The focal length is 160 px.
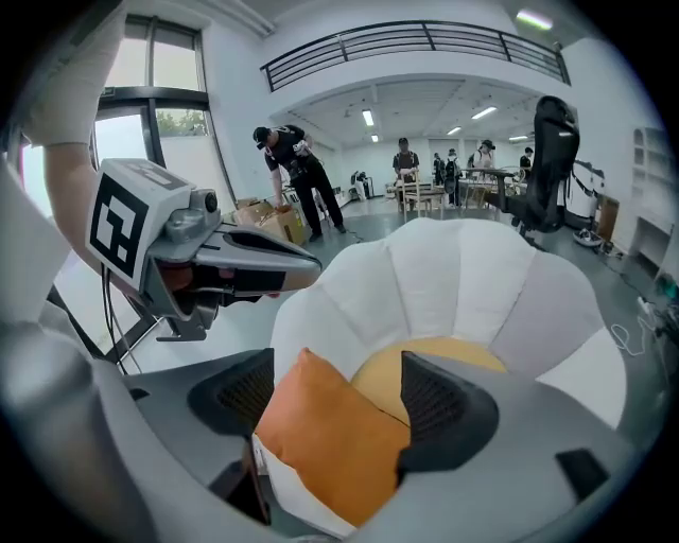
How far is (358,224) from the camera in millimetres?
2574

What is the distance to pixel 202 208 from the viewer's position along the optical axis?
138 millimetres

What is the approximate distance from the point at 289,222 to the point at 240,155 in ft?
4.51

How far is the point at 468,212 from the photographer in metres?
2.12

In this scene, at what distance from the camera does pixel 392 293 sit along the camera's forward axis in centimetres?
45.4

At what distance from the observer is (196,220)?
5.36 inches

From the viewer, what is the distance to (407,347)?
39.6 centimetres

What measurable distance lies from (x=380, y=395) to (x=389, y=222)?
2479mm

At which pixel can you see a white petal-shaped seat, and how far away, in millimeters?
(479, 281), 342 millimeters

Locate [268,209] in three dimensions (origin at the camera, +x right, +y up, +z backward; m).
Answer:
(-0.938, 0.919, -2.067)

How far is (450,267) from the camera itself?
393 mm

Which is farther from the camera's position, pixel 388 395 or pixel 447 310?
pixel 447 310

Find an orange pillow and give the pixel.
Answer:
(329, 435)

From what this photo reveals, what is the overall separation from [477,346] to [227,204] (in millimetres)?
2990

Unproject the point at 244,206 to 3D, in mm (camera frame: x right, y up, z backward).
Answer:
(-1162, 876, -1795)

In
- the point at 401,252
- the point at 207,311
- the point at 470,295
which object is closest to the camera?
the point at 207,311

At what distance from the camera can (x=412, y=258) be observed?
445mm

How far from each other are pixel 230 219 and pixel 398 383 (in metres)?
2.70

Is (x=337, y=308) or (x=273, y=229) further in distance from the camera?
(x=273, y=229)
